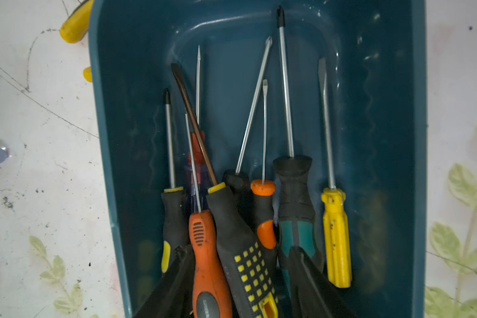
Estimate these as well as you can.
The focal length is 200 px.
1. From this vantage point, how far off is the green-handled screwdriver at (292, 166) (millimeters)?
144 millimetres
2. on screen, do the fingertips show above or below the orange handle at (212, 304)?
above
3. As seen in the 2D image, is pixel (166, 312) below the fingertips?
yes
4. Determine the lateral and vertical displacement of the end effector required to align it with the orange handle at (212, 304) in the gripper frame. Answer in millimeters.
18 millimetres to the left and 60 millimetres down
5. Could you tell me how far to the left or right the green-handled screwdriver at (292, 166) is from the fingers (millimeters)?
36 millimetres to the right
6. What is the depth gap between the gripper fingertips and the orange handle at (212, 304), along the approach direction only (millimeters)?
13 millimetres
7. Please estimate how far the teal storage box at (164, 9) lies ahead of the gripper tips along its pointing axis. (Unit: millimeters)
103 millimetres
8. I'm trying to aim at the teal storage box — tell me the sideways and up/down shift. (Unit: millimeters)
53 millimetres to the left and 103 millimetres up
